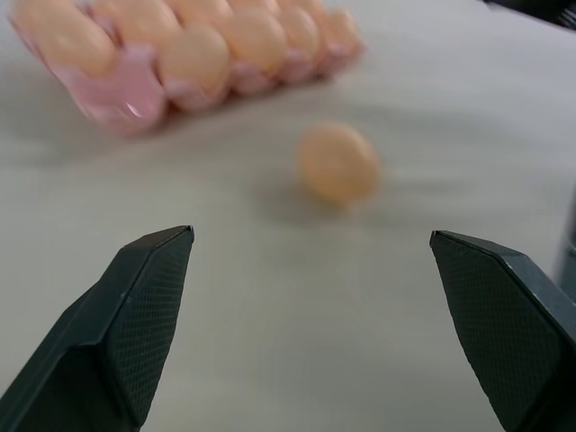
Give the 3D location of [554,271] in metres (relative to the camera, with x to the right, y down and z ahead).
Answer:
(0.130, 0.026, 0.171)

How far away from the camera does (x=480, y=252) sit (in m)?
0.079

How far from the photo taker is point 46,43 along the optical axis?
20.4 centimetres

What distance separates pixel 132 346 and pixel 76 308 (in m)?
0.012

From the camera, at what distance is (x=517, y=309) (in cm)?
6.6

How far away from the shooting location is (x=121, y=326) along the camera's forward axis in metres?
0.060

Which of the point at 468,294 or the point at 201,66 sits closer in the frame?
the point at 468,294

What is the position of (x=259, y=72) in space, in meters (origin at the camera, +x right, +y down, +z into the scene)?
(-0.018, -0.095, 0.232)

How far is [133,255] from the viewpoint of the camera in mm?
72

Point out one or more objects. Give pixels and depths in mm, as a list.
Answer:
- loose egg [339, 164]: 182 mm

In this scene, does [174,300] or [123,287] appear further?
[174,300]

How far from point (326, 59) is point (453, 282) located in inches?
8.91

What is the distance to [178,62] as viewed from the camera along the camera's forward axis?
0.218 metres

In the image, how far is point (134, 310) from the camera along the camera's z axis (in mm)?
64

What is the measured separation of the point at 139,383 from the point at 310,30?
0.260 metres

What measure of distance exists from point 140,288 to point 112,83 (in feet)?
0.593

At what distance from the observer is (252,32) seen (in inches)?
9.21

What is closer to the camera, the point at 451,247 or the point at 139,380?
the point at 139,380
